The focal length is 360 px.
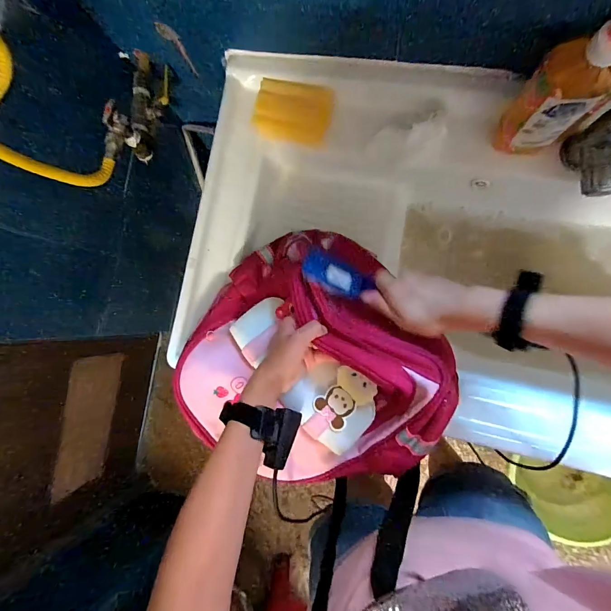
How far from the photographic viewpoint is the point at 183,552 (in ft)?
0.974

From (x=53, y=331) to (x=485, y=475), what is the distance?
77.0 cm

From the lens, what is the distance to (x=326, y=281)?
45.7 centimetres

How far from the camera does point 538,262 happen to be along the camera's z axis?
56.8 cm

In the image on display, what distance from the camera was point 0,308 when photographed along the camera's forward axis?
1.601 ft

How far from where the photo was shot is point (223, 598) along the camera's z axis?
295mm

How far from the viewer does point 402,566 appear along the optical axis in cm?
33.3

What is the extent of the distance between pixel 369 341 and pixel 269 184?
33.6 cm

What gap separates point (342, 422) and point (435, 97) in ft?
1.545

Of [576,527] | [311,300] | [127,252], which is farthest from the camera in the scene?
[576,527]

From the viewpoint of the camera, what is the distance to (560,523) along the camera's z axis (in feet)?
3.907

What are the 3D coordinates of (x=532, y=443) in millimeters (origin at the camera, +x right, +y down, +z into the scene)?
(297, 180, 466)

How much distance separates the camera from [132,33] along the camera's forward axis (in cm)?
52.8

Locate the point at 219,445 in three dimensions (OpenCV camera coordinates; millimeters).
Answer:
(-89, 145, 369)

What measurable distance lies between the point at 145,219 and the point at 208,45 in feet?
1.014

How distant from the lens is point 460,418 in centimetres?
55.0

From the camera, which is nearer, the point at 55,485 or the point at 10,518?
the point at 10,518

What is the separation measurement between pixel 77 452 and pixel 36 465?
0.100m

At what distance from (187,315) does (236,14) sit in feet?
1.463

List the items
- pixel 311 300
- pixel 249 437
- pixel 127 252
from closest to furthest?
1. pixel 249 437
2. pixel 311 300
3. pixel 127 252

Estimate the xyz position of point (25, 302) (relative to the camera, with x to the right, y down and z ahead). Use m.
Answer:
(-0.411, -0.004, 0.524)
